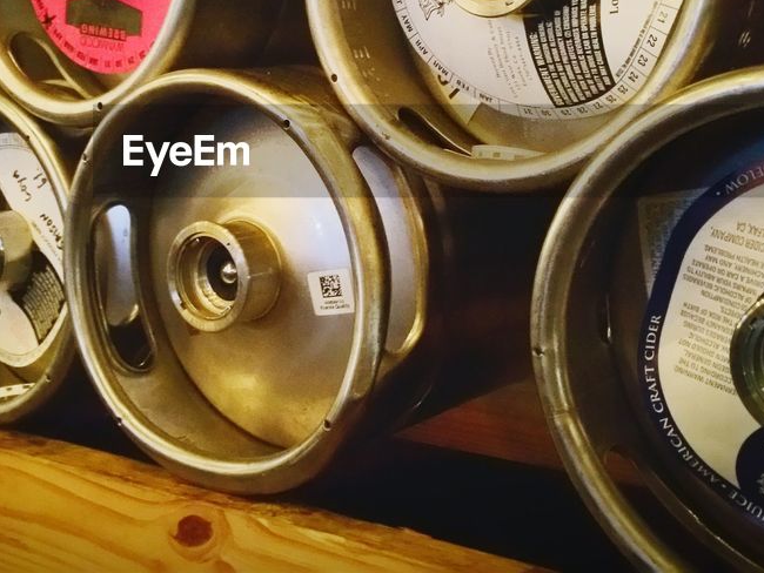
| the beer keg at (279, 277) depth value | 35.9 inches |
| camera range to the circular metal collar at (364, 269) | 32.4 inches |
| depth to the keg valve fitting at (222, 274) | 36.3 inches |
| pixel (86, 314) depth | 37.2 inches |
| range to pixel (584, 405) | 30.5 inches |
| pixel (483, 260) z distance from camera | 35.1 inches |
